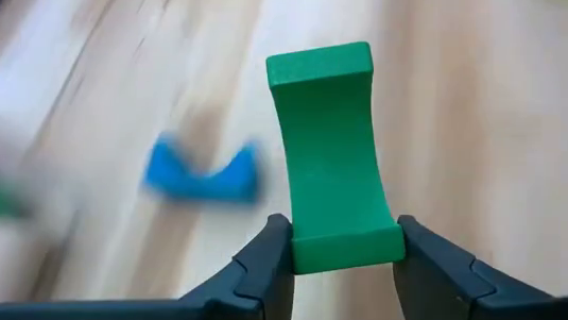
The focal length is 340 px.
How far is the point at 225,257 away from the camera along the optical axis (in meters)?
0.202

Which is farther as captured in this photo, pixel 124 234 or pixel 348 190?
pixel 124 234

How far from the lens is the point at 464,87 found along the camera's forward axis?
0.765ft

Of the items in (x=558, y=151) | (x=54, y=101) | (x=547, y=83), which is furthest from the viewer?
(x=54, y=101)

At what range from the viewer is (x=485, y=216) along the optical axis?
19.5 cm

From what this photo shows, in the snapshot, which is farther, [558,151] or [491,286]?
[558,151]

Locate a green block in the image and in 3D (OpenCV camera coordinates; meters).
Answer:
(329,138), at (0.013, -0.006, 0.099)

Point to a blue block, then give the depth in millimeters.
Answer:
(203, 188), 193 millimeters

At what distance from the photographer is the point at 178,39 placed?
27.7 cm

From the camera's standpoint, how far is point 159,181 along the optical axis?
19.3 centimetres

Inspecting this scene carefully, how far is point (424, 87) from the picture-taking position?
9.31 inches

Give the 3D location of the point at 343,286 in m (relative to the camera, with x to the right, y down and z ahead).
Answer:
(0.033, 0.071, 0.188)

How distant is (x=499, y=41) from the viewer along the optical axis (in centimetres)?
24.6

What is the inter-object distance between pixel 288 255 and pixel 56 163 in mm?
222

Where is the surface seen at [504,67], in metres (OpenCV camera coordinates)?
(0.159, -0.066, 0.237)

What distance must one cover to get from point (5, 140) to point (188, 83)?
131mm

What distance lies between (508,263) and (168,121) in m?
0.232

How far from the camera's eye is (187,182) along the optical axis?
0.638 feet

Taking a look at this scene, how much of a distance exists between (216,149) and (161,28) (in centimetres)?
12.2
